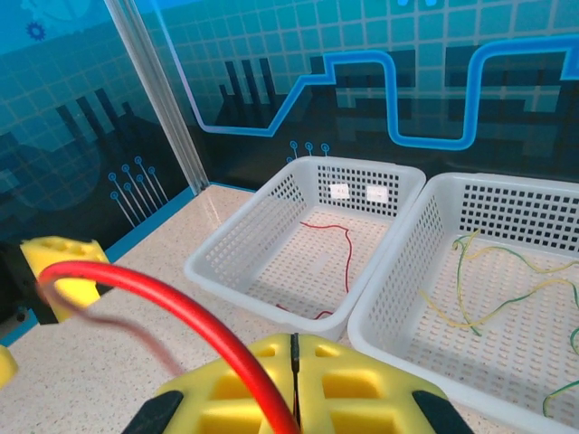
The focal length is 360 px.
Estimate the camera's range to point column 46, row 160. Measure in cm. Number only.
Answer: 67.8
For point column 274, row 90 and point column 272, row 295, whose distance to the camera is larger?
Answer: point column 274, row 90
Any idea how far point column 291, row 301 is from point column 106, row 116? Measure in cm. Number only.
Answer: 56.7
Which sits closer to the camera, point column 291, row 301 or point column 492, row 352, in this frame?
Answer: point column 492, row 352
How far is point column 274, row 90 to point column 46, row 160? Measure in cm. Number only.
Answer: 46.0
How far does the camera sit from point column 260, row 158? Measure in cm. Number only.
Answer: 80.2
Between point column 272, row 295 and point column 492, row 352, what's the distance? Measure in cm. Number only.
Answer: 31.1
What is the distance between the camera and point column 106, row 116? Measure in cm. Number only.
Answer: 75.3
